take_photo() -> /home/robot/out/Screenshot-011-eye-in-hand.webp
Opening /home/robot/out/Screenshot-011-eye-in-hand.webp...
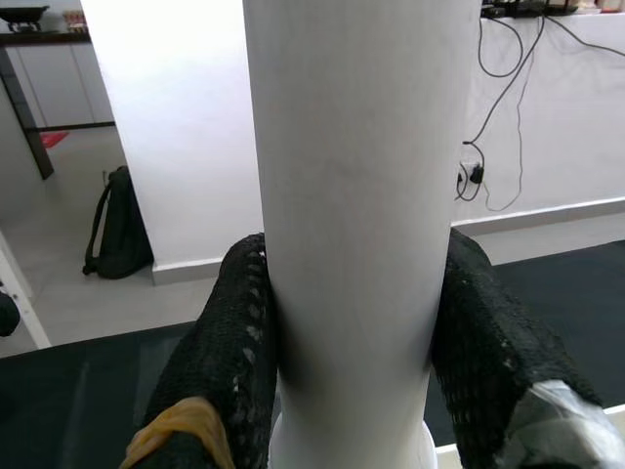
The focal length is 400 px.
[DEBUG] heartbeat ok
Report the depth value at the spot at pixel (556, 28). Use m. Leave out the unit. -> 1.227
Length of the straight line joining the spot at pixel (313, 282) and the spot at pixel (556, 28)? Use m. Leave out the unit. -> 1.530
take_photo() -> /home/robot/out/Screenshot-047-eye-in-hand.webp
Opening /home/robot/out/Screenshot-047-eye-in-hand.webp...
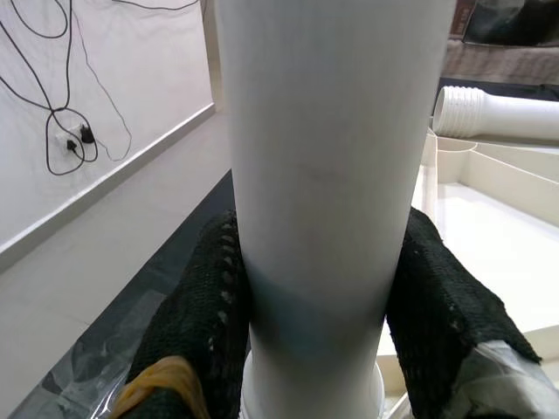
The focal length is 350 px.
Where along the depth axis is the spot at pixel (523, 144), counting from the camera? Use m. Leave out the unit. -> 0.364
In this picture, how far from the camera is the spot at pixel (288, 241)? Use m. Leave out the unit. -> 0.062
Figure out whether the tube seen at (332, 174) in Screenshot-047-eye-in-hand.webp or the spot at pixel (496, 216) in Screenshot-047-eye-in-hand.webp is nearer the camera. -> tube seen at (332, 174) in Screenshot-047-eye-in-hand.webp
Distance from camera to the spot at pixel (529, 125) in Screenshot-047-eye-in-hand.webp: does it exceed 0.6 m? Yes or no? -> no
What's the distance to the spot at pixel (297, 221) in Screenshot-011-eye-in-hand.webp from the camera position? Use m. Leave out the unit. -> 0.063
